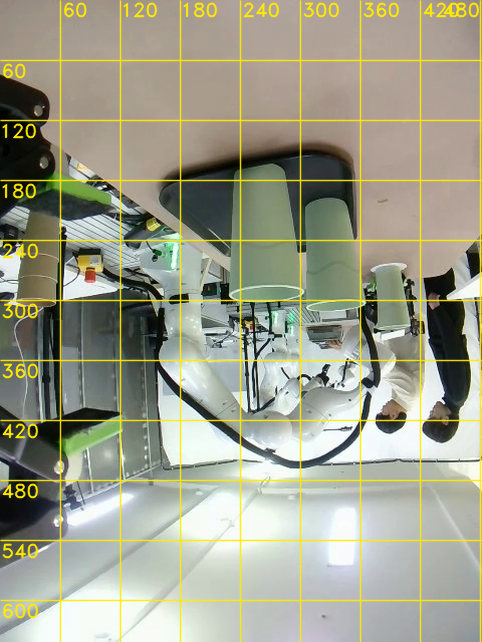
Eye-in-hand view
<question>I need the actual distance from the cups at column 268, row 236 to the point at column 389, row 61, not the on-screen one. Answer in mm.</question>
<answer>Somewhere around 220 mm.</answer>
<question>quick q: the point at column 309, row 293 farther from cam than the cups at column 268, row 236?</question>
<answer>Yes</answer>
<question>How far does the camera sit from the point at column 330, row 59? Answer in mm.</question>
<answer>About 243 mm from the camera.</answer>
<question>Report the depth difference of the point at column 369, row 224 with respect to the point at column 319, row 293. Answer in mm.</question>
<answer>Around 127 mm, I think.</answer>
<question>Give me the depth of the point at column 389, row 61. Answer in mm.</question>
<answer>236 mm from the camera.</answer>
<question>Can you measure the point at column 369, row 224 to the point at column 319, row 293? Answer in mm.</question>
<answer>I'd say 224 mm.</answer>
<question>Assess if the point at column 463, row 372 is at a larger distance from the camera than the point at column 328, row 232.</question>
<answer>Yes</answer>
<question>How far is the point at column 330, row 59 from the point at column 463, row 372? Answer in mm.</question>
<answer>roughly 1974 mm</answer>
